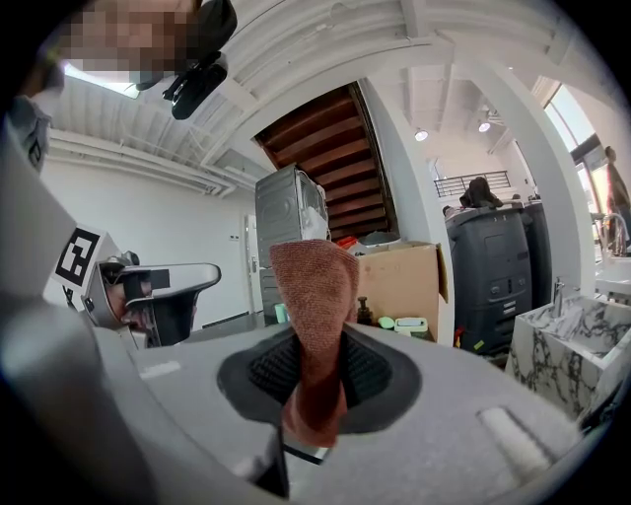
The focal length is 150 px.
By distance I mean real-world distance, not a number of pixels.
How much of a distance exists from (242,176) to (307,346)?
2.610 meters

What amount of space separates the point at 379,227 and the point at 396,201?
70.6 cm

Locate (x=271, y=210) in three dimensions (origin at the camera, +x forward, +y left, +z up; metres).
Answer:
(1.237, 0.407, 0.324)

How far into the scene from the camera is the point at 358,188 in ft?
6.769

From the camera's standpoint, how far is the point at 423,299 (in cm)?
52.2

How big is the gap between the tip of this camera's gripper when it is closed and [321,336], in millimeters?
24

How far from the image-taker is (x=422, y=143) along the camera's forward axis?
11.232 ft

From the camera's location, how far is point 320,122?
1436 millimetres

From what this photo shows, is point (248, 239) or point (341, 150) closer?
point (341, 150)

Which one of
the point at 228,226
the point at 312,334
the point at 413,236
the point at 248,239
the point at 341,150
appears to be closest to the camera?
the point at 312,334

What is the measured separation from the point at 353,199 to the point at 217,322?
3.019 metres

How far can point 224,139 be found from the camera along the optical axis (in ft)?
4.282

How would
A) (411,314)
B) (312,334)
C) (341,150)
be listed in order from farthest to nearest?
(341,150)
(411,314)
(312,334)

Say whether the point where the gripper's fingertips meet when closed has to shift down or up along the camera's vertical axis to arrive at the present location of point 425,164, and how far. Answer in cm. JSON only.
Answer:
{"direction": "up", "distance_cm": 54.3}

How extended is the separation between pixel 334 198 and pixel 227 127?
5.780 feet

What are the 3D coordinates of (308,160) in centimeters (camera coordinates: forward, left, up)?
(188.7, 14.6, 121.5)

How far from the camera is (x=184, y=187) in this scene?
1.847m

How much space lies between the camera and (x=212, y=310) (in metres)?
2.017

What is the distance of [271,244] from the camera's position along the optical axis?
1.220 meters

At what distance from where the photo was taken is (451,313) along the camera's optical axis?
59.9 cm

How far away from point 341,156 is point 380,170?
545 mm

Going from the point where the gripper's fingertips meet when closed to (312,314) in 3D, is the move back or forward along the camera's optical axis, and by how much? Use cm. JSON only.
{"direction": "back", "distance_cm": 1.9}

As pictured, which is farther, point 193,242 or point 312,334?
point 193,242

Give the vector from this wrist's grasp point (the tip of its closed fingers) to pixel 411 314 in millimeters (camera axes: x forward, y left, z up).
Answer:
(433, -400, -227)

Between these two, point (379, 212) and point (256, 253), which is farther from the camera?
point (256, 253)

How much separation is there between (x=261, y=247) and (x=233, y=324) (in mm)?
688

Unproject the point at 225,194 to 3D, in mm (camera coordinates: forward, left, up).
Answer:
(2357, 1690, 963)
